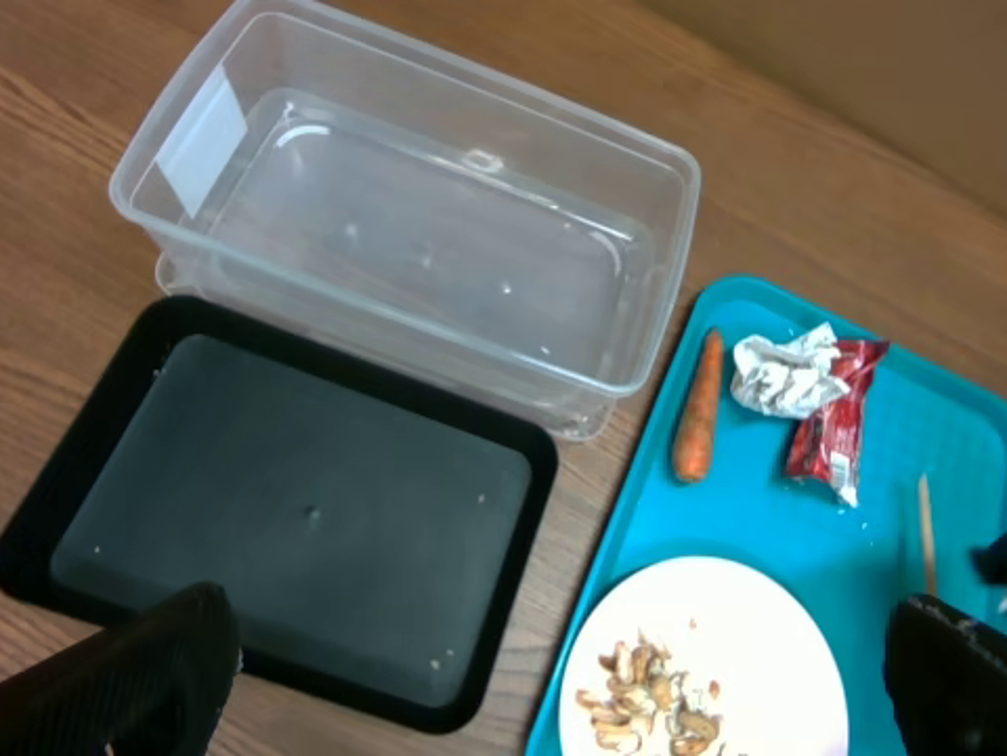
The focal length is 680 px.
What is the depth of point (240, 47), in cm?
42.3
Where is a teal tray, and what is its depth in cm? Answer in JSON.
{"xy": [840, 553], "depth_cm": 49.4}
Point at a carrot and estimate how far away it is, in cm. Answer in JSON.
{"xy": [703, 395], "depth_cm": 49.1}
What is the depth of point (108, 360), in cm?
42.4
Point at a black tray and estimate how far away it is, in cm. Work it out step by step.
Position in the image: (271, 471)
Edges: (66, 435), (517, 582)
Size in pixels = sqrt((517 - 66)^2 + (582 - 435)^2) = 474 px
Real size ≈ 27.4 cm
Depth = focal length * real size / size in pixels = 680 * 27.4 / 474 = 39.3 cm
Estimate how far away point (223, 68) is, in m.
0.417
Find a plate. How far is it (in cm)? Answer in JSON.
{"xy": [703, 605], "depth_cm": 45.3}
